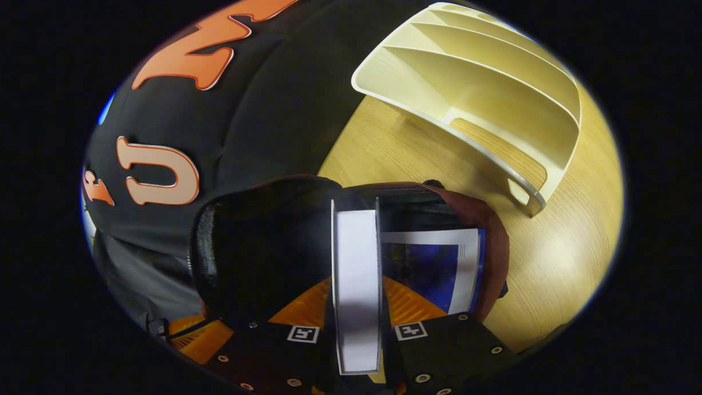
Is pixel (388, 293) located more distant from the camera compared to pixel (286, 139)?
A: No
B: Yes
A
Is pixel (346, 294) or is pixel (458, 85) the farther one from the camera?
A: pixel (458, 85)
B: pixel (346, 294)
A
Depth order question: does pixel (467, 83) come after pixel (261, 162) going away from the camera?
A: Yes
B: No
B
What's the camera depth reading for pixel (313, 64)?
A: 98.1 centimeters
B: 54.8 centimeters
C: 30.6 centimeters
C
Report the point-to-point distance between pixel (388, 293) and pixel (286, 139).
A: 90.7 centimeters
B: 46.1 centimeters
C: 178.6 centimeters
B
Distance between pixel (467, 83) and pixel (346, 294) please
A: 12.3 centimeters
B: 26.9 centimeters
B
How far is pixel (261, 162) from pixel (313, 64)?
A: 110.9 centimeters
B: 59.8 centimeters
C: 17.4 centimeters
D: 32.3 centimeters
D
